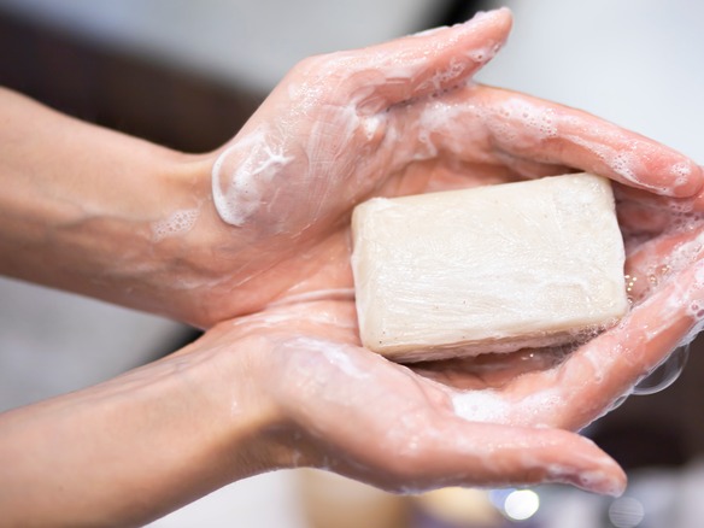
Estimate how far from the lens the white bar of soap at x=487, y=268 is. Use inches. -> It's 17.6 inches away.
depth of the spot at pixel x=115, y=292
Use inches. -> It's roughly 19.0 inches from the lens.
How far do you reckon the spot at pixel x=491, y=322 is from the white bar of soap at x=487, y=268 in inches? -> Around 0.7 inches, point to point.
Camera-to-spot at pixel x=657, y=329 range in inches? -> The depth is 16.6 inches.
the spot at pixel x=80, y=234 further than 28 inches from cam -> no
Find the distance between the spot at pixel x=491, y=322 and the camera. Use inches. -> Maybe 17.3 inches.
